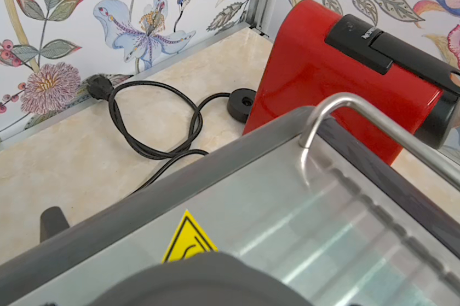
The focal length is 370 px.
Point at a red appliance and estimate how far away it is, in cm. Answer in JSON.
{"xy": [333, 54], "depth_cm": 40.5}
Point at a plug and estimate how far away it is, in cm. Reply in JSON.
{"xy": [99, 86], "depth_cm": 54.2}
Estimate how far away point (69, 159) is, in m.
0.483
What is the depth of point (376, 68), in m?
0.383
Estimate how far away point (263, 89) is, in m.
0.483
